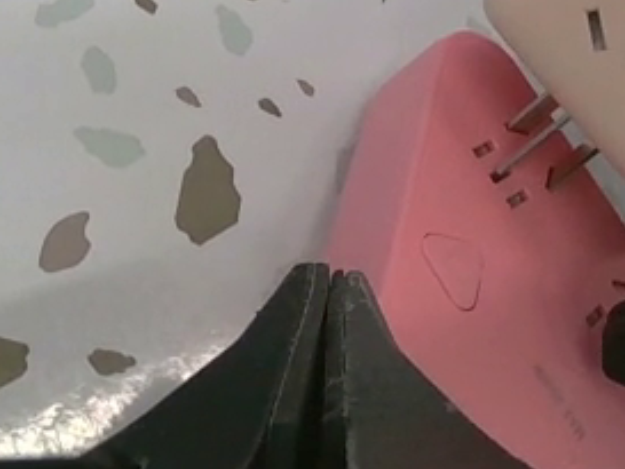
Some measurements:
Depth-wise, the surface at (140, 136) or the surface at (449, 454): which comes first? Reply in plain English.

The surface at (449, 454).

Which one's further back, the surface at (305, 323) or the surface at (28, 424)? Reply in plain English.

I'd go with the surface at (28, 424).

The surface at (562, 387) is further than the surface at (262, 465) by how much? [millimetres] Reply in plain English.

Looks like 96 millimetres.

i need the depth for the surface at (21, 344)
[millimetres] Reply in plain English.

I'd estimate 175 millimetres.

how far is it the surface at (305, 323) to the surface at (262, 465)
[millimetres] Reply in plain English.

Straight line: 41 millimetres.

